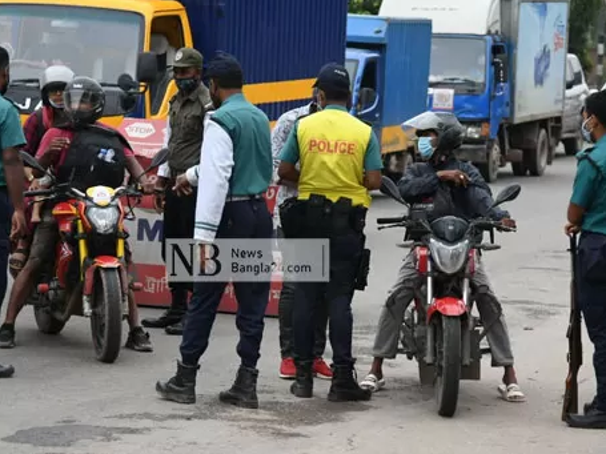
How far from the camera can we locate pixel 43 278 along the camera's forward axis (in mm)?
11566

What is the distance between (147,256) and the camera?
13038 millimetres

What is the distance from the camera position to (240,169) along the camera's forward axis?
9465mm

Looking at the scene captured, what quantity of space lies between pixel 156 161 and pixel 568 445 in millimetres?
3508

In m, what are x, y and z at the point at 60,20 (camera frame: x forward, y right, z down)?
(14.83, -2.05, -1.75)

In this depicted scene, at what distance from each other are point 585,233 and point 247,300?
6.16ft

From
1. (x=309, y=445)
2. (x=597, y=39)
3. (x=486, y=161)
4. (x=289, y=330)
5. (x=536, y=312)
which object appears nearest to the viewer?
(x=309, y=445)

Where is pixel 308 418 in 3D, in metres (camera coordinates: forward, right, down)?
(9.48, 0.03, 1.04)

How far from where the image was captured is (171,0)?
49.6ft

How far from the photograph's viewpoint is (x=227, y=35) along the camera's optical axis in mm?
15126

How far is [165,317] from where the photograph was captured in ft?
40.6

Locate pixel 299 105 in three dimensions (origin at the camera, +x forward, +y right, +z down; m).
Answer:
(16.84, -0.04, -1.17)

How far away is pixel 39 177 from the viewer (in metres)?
11.3

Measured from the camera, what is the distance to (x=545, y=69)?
2901cm

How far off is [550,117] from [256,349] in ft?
67.4

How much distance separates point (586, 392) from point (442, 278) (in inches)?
61.0

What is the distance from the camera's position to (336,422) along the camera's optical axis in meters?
9.41

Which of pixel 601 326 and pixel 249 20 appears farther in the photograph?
pixel 249 20

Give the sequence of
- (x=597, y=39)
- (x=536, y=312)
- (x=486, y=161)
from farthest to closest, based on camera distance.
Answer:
(x=597, y=39), (x=486, y=161), (x=536, y=312)

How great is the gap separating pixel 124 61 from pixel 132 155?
132 inches

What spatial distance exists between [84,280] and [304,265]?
1.74 metres

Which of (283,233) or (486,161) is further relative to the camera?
(486,161)
